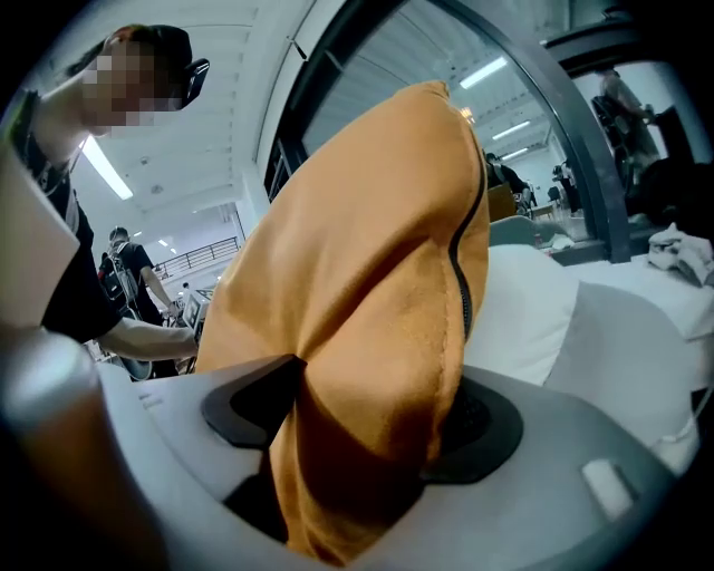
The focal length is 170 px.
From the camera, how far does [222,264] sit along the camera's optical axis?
685.2cm

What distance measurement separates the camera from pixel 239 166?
1976 mm

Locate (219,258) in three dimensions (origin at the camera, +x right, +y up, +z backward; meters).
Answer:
(-6.585, 1.043, -6.746)

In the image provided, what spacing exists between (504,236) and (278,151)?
7.267 feet

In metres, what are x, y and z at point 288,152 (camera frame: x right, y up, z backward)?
(-0.663, 1.243, -1.343)

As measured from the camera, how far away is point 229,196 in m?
2.596

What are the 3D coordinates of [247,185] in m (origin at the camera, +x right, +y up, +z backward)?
(-1.520, 1.310, -1.921)

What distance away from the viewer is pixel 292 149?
4.466 feet

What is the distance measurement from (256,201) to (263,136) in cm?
84.5

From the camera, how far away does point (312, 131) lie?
4.608 ft

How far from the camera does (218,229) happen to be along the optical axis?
667.6cm

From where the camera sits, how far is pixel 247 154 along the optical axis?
70.94 inches

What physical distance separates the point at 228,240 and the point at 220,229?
2.323 ft

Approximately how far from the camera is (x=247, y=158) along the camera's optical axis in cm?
187.8

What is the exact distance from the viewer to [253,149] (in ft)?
5.835
